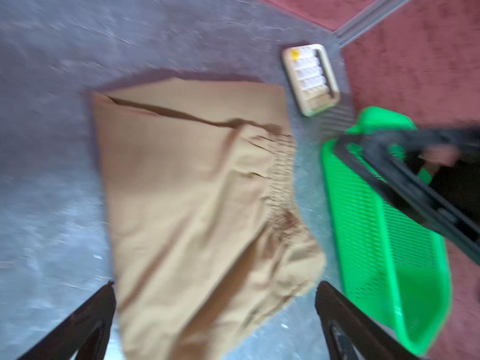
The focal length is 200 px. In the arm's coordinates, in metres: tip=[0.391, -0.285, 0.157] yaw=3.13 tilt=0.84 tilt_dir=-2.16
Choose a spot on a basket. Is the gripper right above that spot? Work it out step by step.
Basket: at (376, 264)
Spot straight below the gripper: (148, 259)
Offset right in the picture ≈ 0.337 m
Offset up in the picture ≈ -0.029 m
Picture right, in the arm's axes = (cos(yaw), sin(yaw)) = (cos(3.13), sin(3.13)) = (-1.000, 0.012)
Picture up, in the arm's axes = (-sin(yaw), cos(yaw)) = (-0.012, -1.000)
Move = offset right · picture right + offset up · picture up = 0.337 · (-1.000, 0.012) + (-0.029) · (-0.012, -1.000) = (-0.337, 0.033) m
Target = tip + move = (0.391, -0.285) + (-0.337, 0.033) = (0.054, -0.252) m
Distance to move = √((-0.337)² + 0.033²) = 0.339 m
Lined up (within 0.02 m)? 0.339 ≥ 0.02, so no
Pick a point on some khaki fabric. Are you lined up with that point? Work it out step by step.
Khaki fabric: at (218, 254)
Spot straight below the gripper: (148, 259)
Offset right in the picture ≈ 0.074 m
Offset up in the picture ≈ 0.000 m
Picture right, in the arm's axes = (cos(yaw), sin(yaw)) = (cos(3.13), sin(3.13)) = (-1.000, 0.012)
Picture up, in the arm's axes = (-sin(yaw), cos(yaw)) = (-0.012, -1.000)
Move = offset right · picture right + offset up · picture up = 0.074 · (-1.000, 0.012) + 0.000 · (-0.012, -1.000) = (-0.074, 0.001) m
Target = tip + move = (0.391, -0.285) + (-0.074, 0.001) = (0.317, -0.284) m
Distance to move = √((-0.074)² + 0.001²) = 0.074 m
Lined up (within 0.02 m)? 0.074 ≥ 0.02, so no
